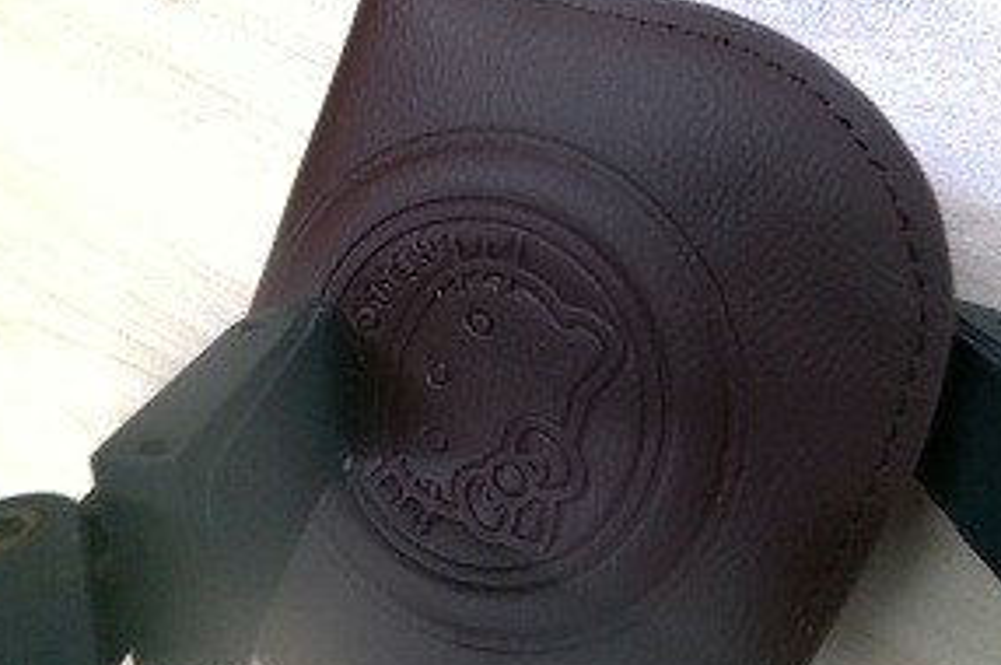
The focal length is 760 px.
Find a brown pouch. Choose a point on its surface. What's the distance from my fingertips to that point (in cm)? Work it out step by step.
Where the fingertips would meet: at (608, 351), depth ≈ 11.2 cm
Brown pouch: at (614, 236), depth ≈ 8.7 cm
Forward = object depth − fingertip depth = 8.7 − 11.2 = -2.5 cm
Right of the fingertips ≈ -0.1 cm
Down from the fingertips ≈ -1.5 cm
Distance = √(forward² + right² + down²) = √((-2.5)² + (-0.1)² + (-1.5)²) = 2.9 cm
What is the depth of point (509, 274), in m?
0.09
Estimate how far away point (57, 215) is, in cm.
15.1
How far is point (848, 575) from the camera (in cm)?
8.2
